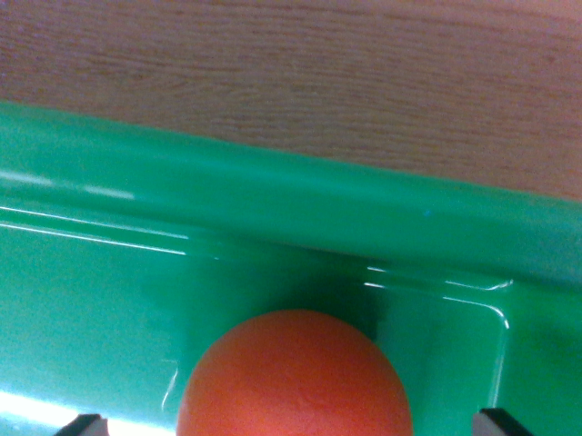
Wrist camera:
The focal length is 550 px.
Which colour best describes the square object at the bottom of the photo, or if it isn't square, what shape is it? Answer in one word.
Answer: Round
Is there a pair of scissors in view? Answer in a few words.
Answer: No, no scissors visible
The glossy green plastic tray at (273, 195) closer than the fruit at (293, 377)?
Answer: yep
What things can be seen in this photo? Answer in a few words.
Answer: Round red object, green tray, wood-grain surface, dark gripper tips
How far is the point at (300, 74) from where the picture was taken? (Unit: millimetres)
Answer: 206mm
